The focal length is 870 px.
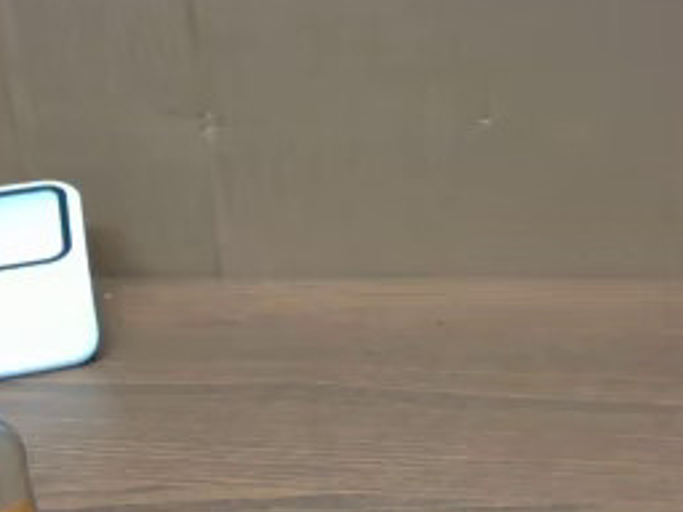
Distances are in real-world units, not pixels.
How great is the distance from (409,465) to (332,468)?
0.126ft

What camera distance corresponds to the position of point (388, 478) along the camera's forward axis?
41.7cm

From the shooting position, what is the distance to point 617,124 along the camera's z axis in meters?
0.580

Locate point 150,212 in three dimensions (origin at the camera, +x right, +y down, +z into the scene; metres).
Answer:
(-0.145, -0.033, 0.650)

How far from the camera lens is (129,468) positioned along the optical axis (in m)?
0.435

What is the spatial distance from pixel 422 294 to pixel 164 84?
235mm

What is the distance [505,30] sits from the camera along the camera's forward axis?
567 millimetres

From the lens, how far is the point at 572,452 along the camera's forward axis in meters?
0.433

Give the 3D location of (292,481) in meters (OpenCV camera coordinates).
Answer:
(-0.025, 0.111, 0.420)

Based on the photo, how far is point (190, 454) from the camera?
443 mm

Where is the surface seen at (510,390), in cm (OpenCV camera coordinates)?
(9.4, 7.6, 48.9)

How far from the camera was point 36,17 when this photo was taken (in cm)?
60.3

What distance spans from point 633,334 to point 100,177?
0.390m

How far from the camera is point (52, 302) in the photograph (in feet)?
1.696

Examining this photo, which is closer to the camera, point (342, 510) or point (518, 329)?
point (342, 510)

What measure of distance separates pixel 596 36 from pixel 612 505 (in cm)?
30.3

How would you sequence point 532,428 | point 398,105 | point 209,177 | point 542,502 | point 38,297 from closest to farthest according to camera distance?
point 542,502 < point 532,428 < point 38,297 < point 398,105 < point 209,177

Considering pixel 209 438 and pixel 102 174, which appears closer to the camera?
pixel 209 438

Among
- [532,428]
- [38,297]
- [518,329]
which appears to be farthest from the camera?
[518,329]

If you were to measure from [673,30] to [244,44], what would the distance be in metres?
0.274

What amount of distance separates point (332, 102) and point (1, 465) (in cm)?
41.0

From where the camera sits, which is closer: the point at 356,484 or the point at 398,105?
the point at 356,484

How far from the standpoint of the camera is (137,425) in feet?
1.548
